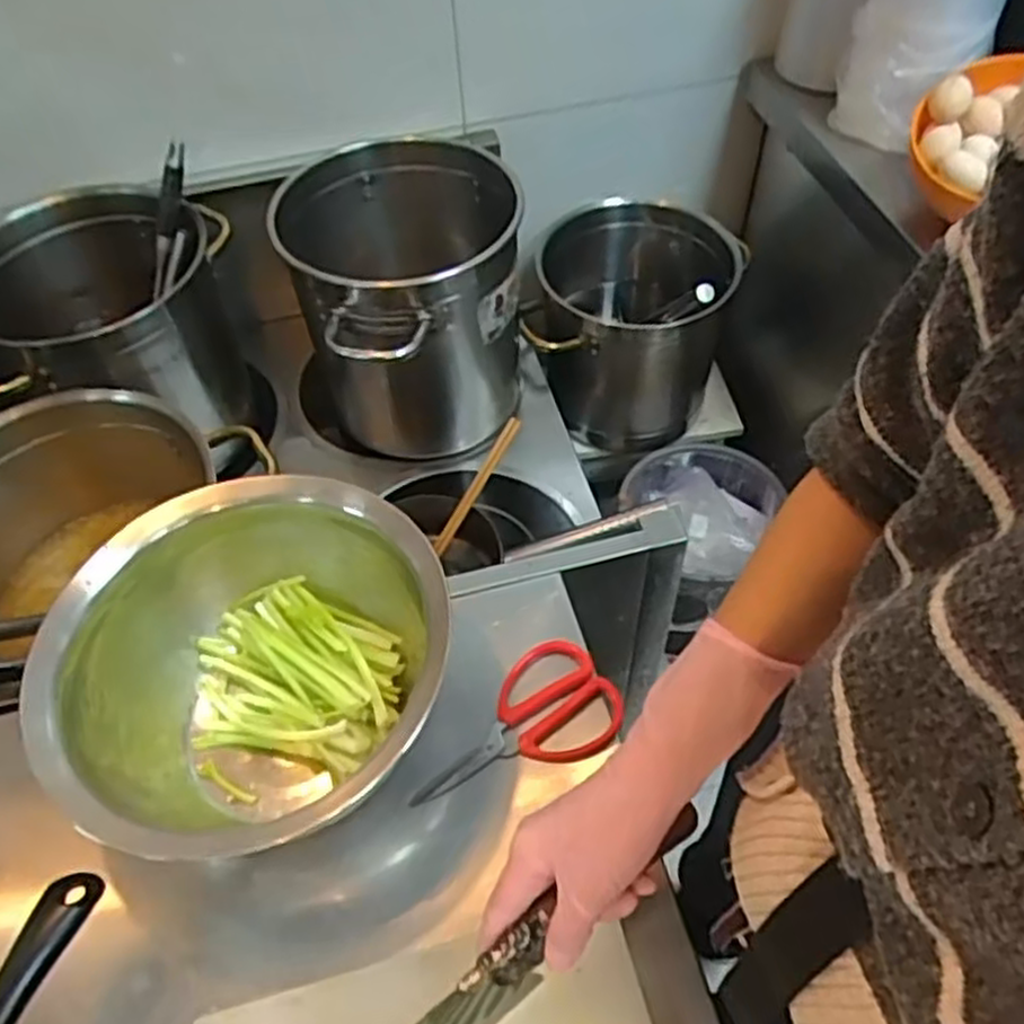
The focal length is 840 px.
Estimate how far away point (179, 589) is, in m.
0.515
